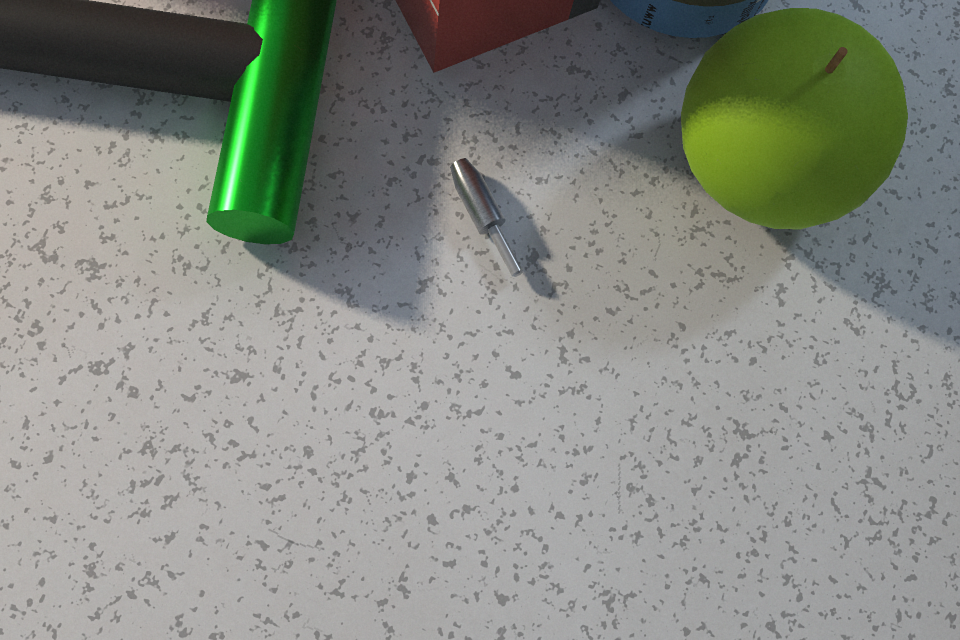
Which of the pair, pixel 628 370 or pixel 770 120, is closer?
pixel 770 120

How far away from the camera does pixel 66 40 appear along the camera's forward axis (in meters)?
0.34

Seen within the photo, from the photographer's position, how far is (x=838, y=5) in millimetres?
398

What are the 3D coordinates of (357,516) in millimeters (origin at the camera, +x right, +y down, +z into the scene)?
(-36, 58, 332)

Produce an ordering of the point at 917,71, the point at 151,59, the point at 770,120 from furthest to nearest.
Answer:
1. the point at 917,71
2. the point at 151,59
3. the point at 770,120

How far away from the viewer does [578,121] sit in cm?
37.6

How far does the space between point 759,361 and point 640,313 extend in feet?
0.13

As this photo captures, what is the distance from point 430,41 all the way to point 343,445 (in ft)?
0.44

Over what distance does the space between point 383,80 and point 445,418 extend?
11.7 cm

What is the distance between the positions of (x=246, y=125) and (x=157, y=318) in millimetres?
65

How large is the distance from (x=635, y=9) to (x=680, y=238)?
8.0cm

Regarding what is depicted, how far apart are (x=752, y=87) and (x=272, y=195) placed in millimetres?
143

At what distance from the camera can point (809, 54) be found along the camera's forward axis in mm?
319

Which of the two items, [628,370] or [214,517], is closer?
[214,517]

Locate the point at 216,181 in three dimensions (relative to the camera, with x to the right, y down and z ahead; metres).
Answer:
(-0.080, -0.042, 0.338)

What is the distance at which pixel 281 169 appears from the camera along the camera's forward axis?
1.103ft

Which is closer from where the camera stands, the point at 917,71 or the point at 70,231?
the point at 70,231

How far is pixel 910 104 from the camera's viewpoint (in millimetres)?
388

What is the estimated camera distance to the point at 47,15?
1.127 ft

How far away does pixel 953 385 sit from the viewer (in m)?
0.36

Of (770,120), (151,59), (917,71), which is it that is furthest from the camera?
(917,71)

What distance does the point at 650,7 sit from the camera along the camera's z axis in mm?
371

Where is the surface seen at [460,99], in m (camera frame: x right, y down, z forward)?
(-0.007, -0.074, 0.375)
